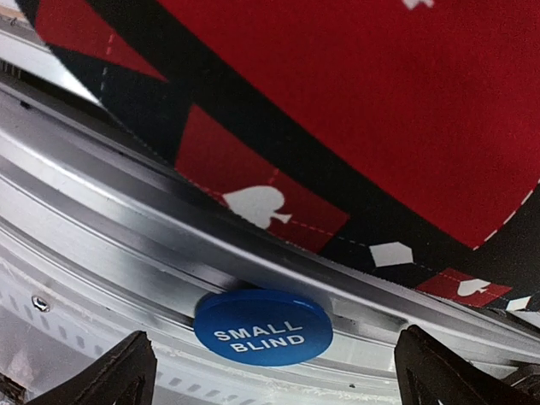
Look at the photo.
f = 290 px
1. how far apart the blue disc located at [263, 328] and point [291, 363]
28 mm.
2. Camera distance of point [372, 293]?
87 mm.
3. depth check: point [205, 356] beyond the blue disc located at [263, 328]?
Yes.
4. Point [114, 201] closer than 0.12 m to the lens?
Yes.
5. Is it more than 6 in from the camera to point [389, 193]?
No.
